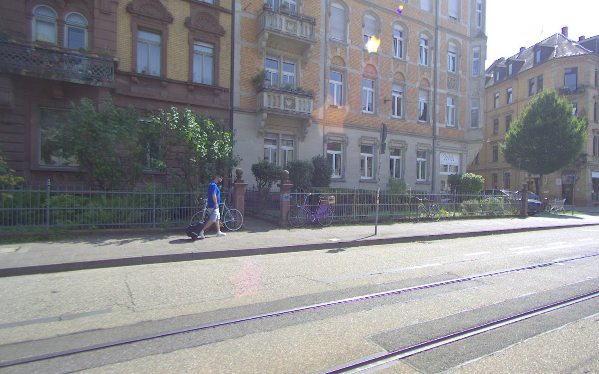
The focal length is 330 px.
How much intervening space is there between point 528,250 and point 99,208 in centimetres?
1125

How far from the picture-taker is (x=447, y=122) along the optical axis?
2483cm

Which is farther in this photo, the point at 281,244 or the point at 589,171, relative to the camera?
the point at 589,171

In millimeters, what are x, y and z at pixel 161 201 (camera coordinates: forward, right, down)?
(10164, -4168, 414)

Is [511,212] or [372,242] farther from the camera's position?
[511,212]

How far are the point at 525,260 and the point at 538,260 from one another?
24cm

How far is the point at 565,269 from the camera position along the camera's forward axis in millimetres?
6377

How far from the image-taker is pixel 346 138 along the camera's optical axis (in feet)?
66.2

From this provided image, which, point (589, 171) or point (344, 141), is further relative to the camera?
point (589, 171)

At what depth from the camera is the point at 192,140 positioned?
986cm

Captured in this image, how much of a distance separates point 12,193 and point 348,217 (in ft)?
34.5

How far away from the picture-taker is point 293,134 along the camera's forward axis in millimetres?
18459

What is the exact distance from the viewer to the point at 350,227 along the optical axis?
37.4 feet

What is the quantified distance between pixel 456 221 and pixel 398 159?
30.3ft

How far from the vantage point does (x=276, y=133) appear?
708 inches

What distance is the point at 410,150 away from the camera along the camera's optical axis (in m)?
22.9

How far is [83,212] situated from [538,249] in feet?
39.2

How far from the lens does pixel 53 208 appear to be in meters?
9.09

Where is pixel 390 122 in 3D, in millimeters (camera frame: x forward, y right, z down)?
(21875, 5979, -4086)

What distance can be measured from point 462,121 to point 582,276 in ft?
71.4

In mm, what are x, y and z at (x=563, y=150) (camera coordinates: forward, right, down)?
(24190, 19242, -2561)

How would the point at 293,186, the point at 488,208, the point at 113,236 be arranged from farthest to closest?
the point at 488,208 → the point at 293,186 → the point at 113,236

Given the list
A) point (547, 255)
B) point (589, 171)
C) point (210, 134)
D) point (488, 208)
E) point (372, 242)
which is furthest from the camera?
point (589, 171)
